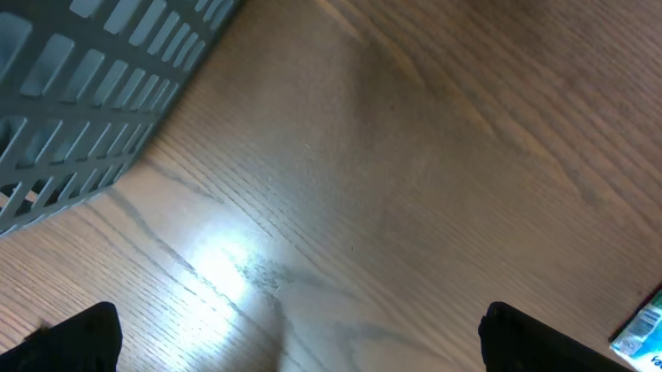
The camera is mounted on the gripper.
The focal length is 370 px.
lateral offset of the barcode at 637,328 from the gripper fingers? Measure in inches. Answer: right by 11.1
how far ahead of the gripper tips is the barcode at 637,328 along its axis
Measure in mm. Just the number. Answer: 156
